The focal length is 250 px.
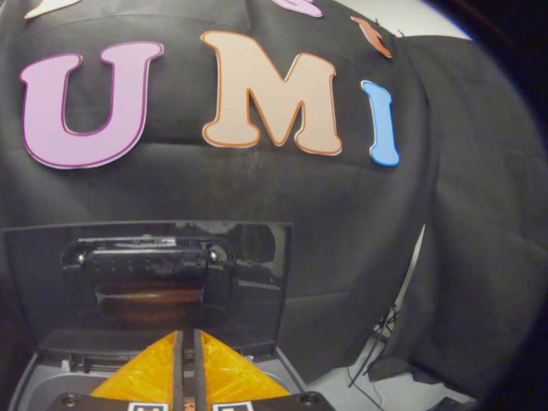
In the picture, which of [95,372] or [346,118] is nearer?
[95,372]

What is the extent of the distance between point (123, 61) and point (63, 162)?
0.245 meters

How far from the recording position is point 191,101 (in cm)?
40.0

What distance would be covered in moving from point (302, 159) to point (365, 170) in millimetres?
195

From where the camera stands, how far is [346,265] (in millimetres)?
612

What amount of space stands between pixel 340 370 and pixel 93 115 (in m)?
1.176

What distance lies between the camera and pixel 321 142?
52.3cm

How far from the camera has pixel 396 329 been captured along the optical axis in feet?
2.747

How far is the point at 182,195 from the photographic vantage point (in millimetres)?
415

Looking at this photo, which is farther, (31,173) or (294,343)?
(294,343)

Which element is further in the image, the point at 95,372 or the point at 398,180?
the point at 398,180

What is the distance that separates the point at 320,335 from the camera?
2.063 ft

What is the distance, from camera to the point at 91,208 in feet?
1.136

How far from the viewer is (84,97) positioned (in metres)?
0.319

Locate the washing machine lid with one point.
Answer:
[148, 278]

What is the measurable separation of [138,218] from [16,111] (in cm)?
36.3

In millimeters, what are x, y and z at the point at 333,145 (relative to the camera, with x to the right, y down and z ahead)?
(139, -151, 540)

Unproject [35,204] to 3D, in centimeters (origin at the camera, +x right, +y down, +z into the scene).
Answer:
(-40.8, -1.9, 29.4)
